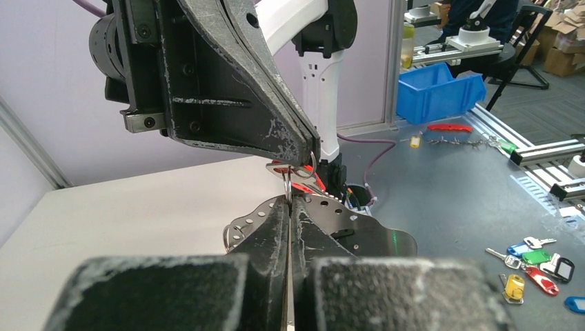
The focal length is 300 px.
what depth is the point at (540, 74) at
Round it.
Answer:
The point at (540, 74) appears at a camera distance of 288cm.
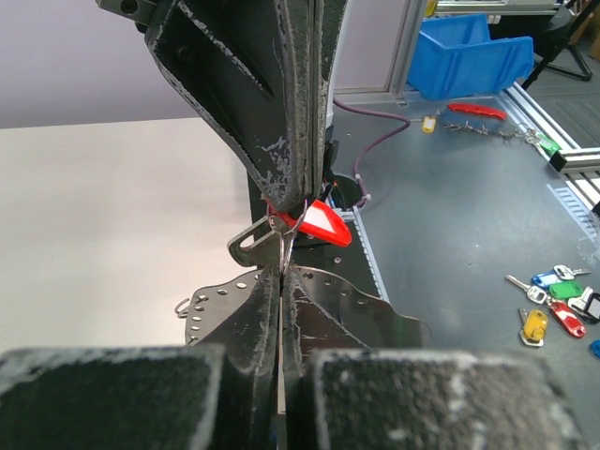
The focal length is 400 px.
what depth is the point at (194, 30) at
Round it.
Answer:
The point at (194, 30) appears at a camera distance of 14cm.
